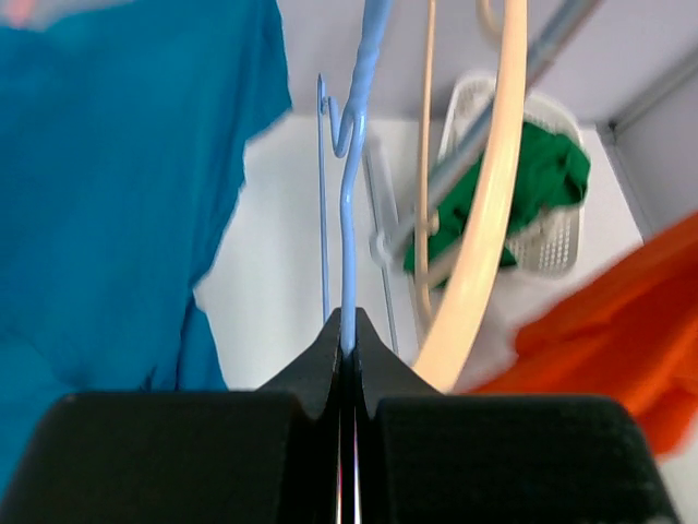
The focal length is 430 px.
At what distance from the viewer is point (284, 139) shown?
0.671 m

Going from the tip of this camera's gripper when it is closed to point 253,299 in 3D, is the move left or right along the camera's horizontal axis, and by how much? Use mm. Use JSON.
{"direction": "left", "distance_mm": 129}

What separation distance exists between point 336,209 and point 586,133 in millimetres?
583

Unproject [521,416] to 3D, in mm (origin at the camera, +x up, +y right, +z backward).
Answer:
(-12, 13, -34)

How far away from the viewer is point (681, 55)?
2.503ft

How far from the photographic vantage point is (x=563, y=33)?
10.86 inches

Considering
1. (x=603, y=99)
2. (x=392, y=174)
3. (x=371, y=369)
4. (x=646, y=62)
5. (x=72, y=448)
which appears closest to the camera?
(x=72, y=448)

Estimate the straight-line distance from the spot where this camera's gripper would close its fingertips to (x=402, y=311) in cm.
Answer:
45.1

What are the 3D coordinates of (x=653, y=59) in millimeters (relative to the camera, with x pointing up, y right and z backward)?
(370, 542, -759)

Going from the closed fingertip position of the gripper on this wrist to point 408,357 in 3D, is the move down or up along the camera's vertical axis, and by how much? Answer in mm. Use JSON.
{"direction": "down", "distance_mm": 105}

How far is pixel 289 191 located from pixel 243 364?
260 mm

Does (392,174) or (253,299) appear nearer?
(253,299)

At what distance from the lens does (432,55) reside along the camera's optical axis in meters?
0.644

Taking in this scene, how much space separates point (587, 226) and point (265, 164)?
574mm

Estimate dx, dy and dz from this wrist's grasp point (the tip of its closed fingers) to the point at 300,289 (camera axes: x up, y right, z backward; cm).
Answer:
(-1.6, -7.0, -43.5)

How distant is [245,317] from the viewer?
0.553m

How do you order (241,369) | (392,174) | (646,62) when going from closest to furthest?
(241,369)
(392,174)
(646,62)

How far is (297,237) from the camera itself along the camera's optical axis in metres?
0.612

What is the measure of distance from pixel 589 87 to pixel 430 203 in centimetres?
55.2

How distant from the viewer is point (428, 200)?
47.9 centimetres

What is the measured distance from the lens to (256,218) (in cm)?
60.8

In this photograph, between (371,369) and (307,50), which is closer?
(371,369)

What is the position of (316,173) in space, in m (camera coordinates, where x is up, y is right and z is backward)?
(0.143, -0.056, -0.661)

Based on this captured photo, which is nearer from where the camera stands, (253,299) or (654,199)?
(253,299)

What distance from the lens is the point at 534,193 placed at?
0.553m

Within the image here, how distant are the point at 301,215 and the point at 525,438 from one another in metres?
0.608
